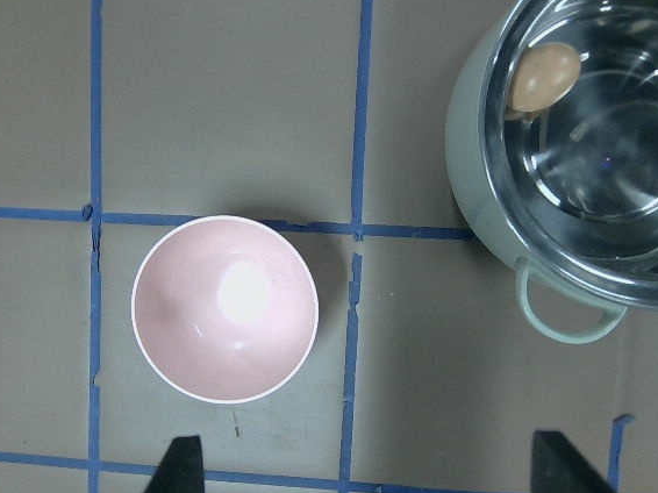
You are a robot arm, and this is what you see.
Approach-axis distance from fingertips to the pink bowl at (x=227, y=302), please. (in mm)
321 mm.
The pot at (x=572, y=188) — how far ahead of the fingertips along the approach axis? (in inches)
10.4 in.
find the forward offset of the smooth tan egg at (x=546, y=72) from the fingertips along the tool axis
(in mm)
239 mm.
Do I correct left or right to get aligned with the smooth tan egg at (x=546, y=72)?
Right.
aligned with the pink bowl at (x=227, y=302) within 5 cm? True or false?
False.
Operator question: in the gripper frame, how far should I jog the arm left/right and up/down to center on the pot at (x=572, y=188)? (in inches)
7.1 in to the right; 3.2 in up.
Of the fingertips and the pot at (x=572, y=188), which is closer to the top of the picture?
The pot at (x=572, y=188).
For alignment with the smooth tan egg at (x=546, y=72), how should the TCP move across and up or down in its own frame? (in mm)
148 mm to the right; 163 mm up.
